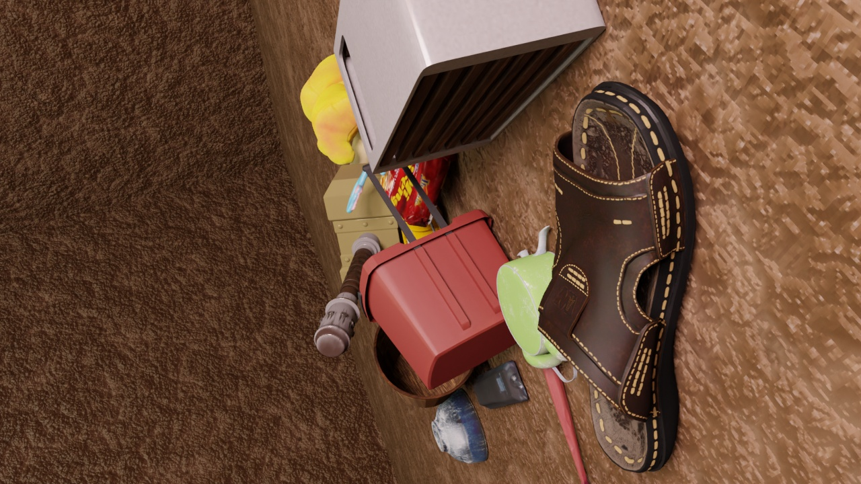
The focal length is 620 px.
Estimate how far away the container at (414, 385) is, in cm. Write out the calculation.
Edge pixels: (373, 337), (467, 381)
Real size across the view ≈ 14.3 cm
Size in the image = sqrt((467 - 373)^2 + (381 - 337)^2) = 104 px
Depth = focal length * real size / size in the image = 620 * 14.3 / 104 = 85.2 cm
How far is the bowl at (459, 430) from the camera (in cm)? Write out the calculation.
Edge pixels: (452, 392), (481, 462)
Real size across the view ≈ 11.5 cm
Size in the image = sqrt((481 - 452)^2 + (462 - 392)^2) = 76 px
Depth = focal length * real size / size in the image = 620 * 11.5 / 76 = 93.8 cm
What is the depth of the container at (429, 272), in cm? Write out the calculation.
Edge pixels: (367, 166), (433, 388)
Real size across the view ≈ 23.3 cm
Size in the image = sqrt((433 - 367)^2 + (388 - 166)^2) = 232 px
Depth = focal length * real size / size in the image = 620 * 23.3 / 232 = 62.3 cm
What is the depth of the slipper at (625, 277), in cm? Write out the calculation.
Edge pixels: (638, 90), (606, 454)
Real size across the view ≈ 22.3 cm
Size in the image = sqrt((638 - 606)^2 + (454 - 90)^2) = 365 px
Depth = focal length * real size / size in the image = 620 * 22.3 / 365 = 37.9 cm
